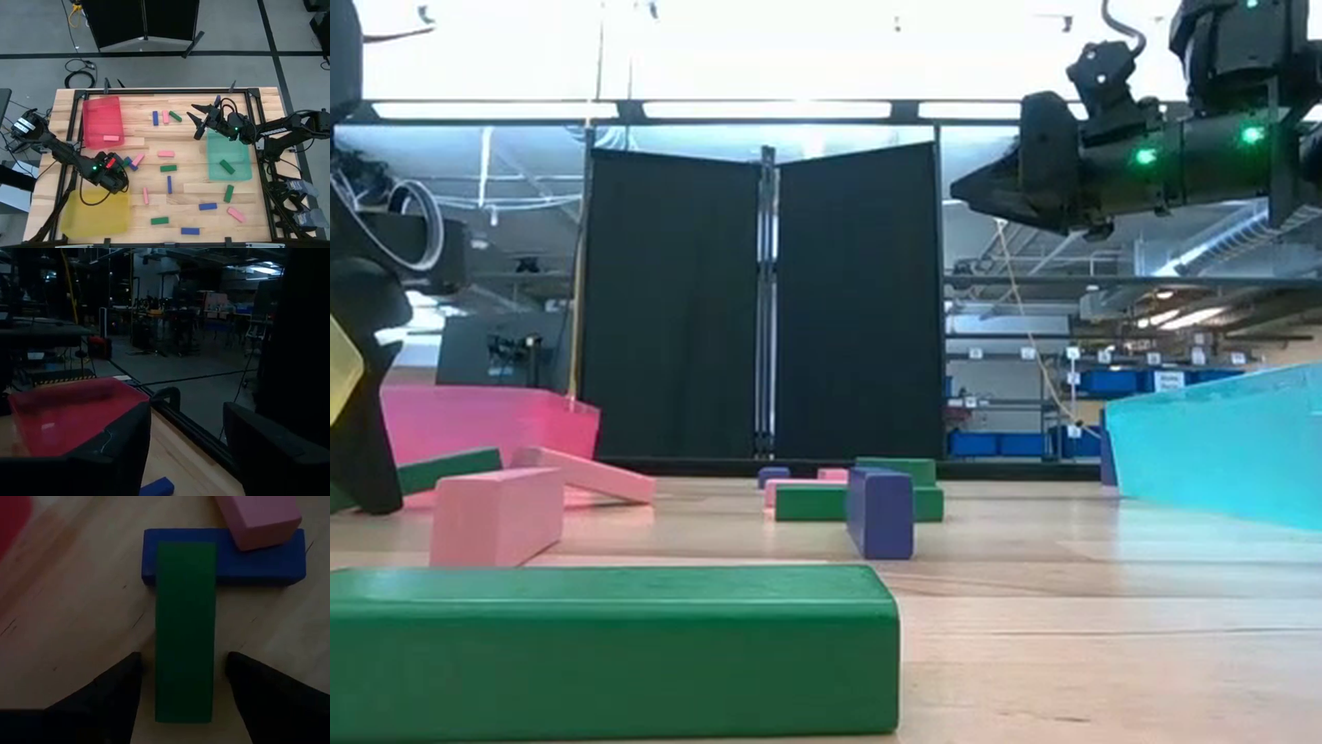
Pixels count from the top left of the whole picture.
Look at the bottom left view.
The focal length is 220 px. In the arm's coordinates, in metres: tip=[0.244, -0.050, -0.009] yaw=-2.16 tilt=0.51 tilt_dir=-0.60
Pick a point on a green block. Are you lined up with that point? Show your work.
Green block: at (183, 620)
Where the gripper would land: (185, 660)
Error right in the image ≈ -0.003 m
Error up in the image ≈ 0.016 m
Image right, in the arm's axes = (cos(yaw), sin(yaw)) = (cos(-2.16), sin(-2.16)) = (-0.556, -0.831)
Image up, in the arm's axes = (-sin(yaw), cos(yaw)) = (0.831, -0.556)
Move = error right · image right + error up · image up = -0.003 · (-0.556, -0.831) + 0.016 · (0.831, -0.556) = (0.015, -0.006) m
New position = tip + move = (0.244, -0.050) + (0.015, -0.006) = (0.259, -0.056) m
Length of the move = √(0.015² + (-0.006)²) = 0.016 m
Lined up (within 0.02 m)? 0.016 < 0.02, so yes
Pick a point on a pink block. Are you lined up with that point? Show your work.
Pink block: at (256, 516)
Where the gripper would land: (185, 660)
Error right in the image ≈ 0.027 m
Error up in the image ≈ 0.058 m
Image right, in the arm's axes = (cos(yaw), sin(yaw)) = (cos(-2.16), sin(-2.16)) = (-0.556, -0.831)
Image up, in the arm's axes = (-sin(yaw), cos(yaw)) = (0.831, -0.556)
Move = error right · image right + error up · image up = 0.027 · (-0.556, -0.831) + 0.058 · (0.831, -0.556) = (0.033, -0.055) m
New position = tip + move = (0.244, -0.050) + (0.033, -0.055) = (0.277, -0.105) m
Length of the move = √(0.033² + (-0.055)²) = 0.064 m
Lined up (within 0.02 m)? 0.064 ≥ 0.02, so no
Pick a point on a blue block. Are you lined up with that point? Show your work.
Blue block: at (254, 561)
Where the gripper would land: (185, 660)
Error right in the image ≈ 0.031 m
Error up in the image ≈ 0.045 m
Image right, in the arm's axes = (cos(yaw), sin(yaw)) = (cos(-2.16), sin(-2.16)) = (-0.556, -0.831)
Image up, in the arm's axes = (-sin(yaw), cos(yaw)) = (0.831, -0.556)
Move = error right · image right + error up · image up = 0.031 · (-0.556, -0.831) + 0.045 · (0.831, -0.556) = (0.020, -0.051) m
New position = tip + move = (0.244, -0.050) + (0.020, -0.051) = (0.264, -0.101) m
Length of the move = √(0.020² + (-0.051)²) = 0.055 m
Lined up (within 0.02 m)? 0.055 ≥ 0.02, so no
